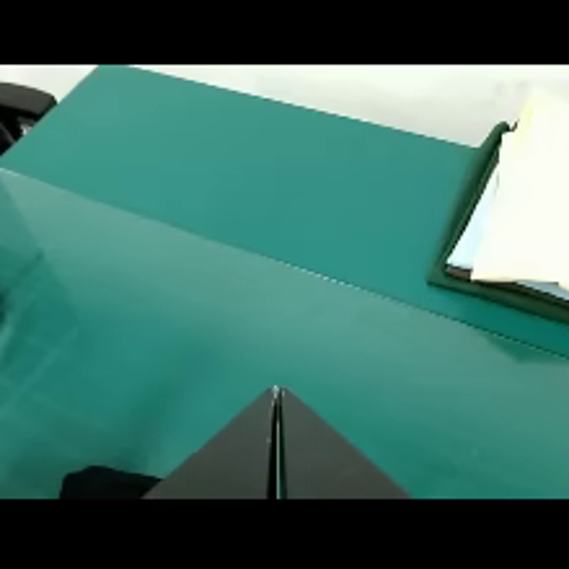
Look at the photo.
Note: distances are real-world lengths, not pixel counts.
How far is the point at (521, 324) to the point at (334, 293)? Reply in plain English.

About 0.214 meters, straight-line.

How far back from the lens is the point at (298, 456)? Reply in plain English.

About 0.123 meters from the camera.

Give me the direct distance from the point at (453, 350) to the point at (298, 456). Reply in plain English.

It comes to 0.582 meters.

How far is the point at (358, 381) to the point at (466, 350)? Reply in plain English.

Roughly 0.127 meters in a straight line.

